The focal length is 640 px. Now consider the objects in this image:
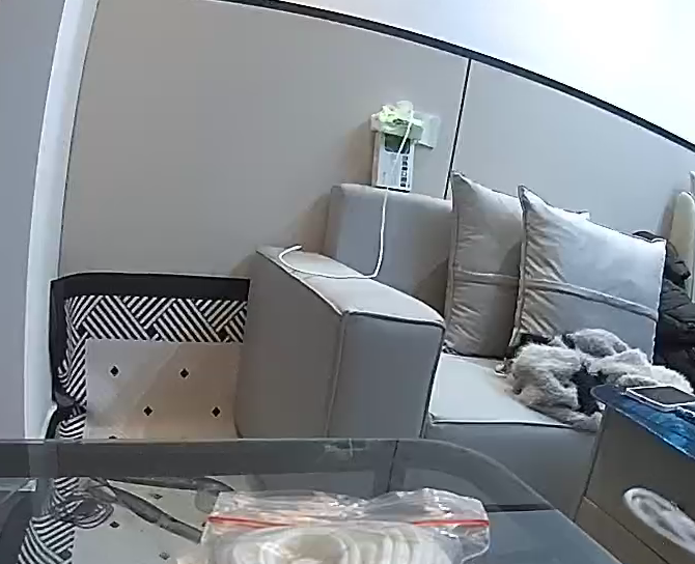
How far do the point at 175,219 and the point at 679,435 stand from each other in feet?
4.26

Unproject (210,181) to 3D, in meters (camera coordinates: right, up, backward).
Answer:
(-0.355, 0.274, -1.646)

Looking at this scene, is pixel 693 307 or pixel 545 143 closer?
pixel 693 307

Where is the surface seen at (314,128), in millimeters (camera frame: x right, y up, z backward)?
(-86, 423, -1700)

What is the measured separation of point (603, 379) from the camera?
1.32 m

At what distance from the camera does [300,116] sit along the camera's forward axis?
1.69m

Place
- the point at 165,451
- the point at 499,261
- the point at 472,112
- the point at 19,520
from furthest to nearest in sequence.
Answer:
the point at 472,112, the point at 499,261, the point at 165,451, the point at 19,520

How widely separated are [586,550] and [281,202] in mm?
1346

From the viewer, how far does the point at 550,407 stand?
1212 millimetres

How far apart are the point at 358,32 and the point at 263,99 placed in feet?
1.07

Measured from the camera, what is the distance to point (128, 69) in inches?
60.06

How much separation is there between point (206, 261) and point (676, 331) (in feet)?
4.32

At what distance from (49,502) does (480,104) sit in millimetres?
1680

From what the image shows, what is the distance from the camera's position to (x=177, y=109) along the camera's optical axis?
158.5 cm

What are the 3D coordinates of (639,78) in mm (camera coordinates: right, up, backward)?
(1006, 781, -2026)

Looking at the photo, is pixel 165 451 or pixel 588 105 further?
pixel 588 105

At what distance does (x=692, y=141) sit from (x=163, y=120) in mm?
1827

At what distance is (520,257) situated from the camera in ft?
5.18

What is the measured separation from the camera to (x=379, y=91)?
1738 millimetres

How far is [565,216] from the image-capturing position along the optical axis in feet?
5.03

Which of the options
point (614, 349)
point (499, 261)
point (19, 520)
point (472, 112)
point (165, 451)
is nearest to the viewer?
point (19, 520)

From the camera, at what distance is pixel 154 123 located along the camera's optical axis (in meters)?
1.57
